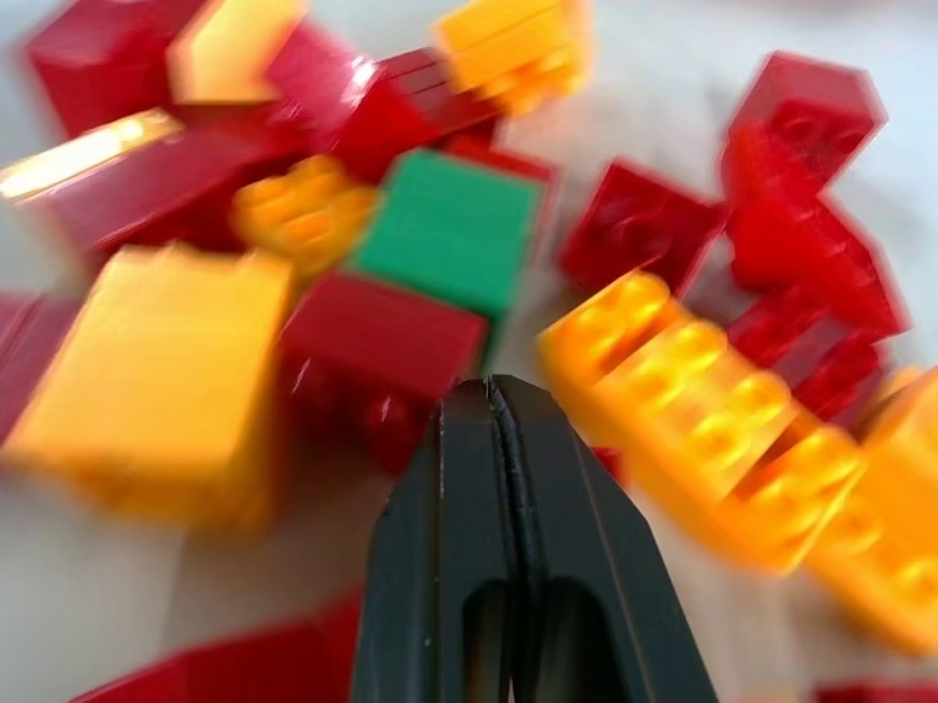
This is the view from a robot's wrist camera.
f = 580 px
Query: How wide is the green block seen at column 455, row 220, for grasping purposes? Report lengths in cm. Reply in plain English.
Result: The real-world width of the green block seen at column 455, row 220 is close to 3.1 centimeters.
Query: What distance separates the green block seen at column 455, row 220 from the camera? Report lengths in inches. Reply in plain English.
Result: The z-distance from the camera to the green block seen at column 455, row 220 is 4.6 inches.
